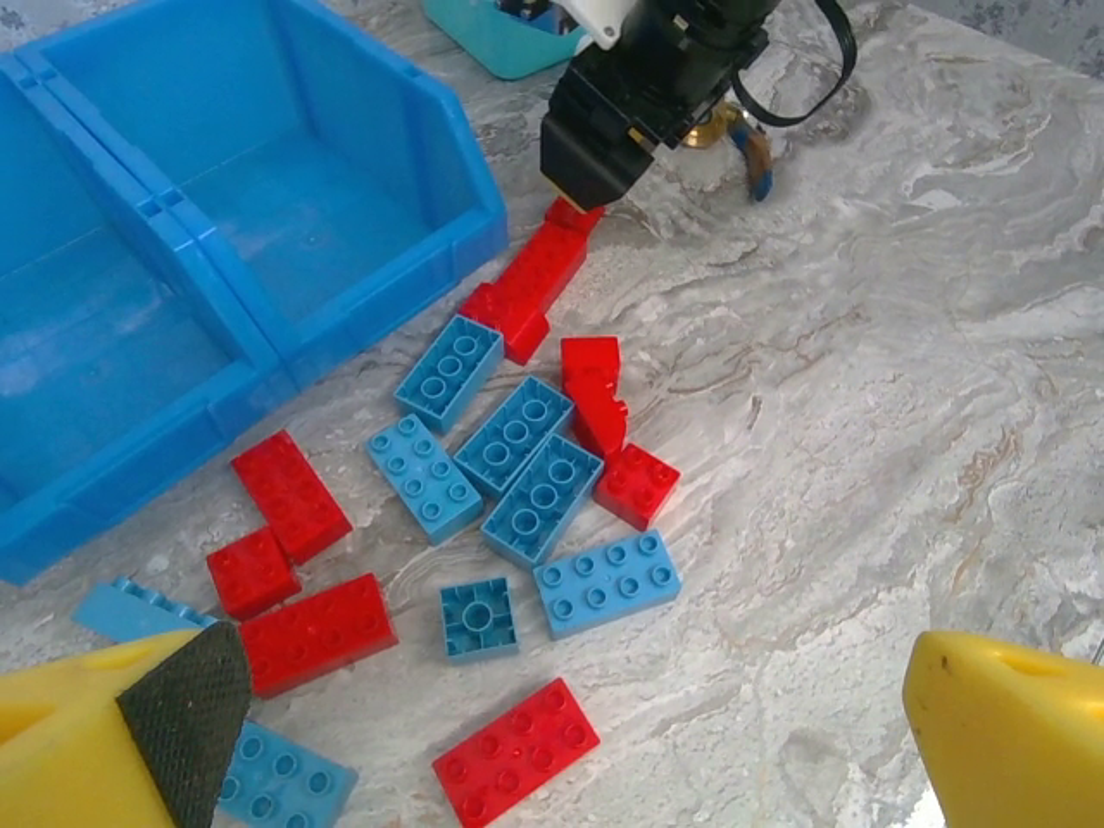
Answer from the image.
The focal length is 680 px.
Question: If you measured from the camera, would the red rectangular plastic brick @ (x=297, y=504) or the red lego @ (x=545, y=733) be closer?
Answer: red lego

Question: Not the length, the width: how wide is the red rectangular plastic brick @ (x=297, y=504), in centimetres? No need to be exact. Number only.
Answer: 3

